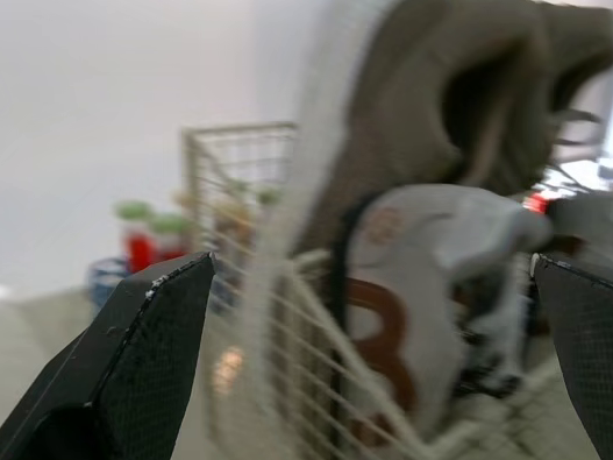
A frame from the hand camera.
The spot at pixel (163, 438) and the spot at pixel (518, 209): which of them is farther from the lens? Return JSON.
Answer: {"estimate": "spot at pixel (518, 209)"}
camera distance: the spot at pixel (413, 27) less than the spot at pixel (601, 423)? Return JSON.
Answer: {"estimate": false}
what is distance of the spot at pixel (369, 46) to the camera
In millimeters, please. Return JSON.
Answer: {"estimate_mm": 208}
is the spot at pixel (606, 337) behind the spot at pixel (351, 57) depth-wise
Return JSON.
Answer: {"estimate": false}
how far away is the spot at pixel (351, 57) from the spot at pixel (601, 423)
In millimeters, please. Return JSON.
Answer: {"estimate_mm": 182}
